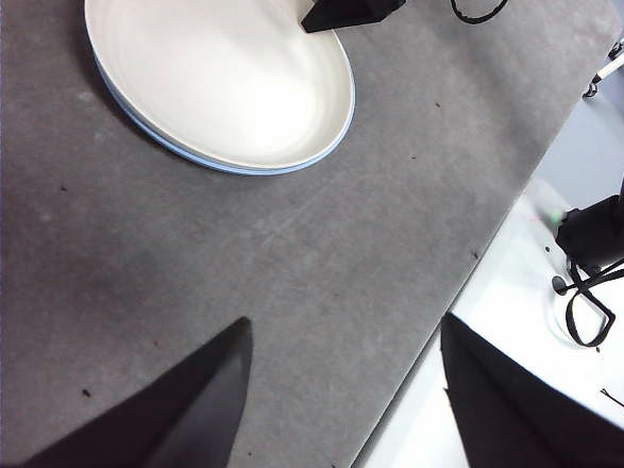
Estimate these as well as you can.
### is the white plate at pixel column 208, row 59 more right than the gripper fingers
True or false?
false

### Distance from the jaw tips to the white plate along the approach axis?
11.6 inches

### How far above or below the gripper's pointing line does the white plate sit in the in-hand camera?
up by 2.0 inches

